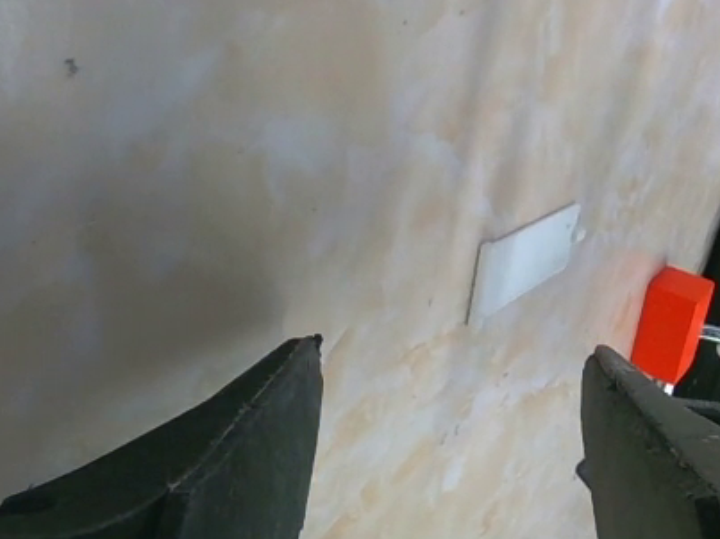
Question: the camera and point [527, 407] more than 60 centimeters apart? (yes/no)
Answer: No.

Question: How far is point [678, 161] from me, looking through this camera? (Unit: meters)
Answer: About 0.325 meters.

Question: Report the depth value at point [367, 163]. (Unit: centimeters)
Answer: About 16.0 centimeters.

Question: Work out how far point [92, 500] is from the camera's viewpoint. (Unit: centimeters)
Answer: About 7.7 centimeters.

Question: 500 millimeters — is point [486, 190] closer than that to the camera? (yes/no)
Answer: Yes.

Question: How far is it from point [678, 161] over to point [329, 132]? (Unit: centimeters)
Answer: About 23.0 centimeters.

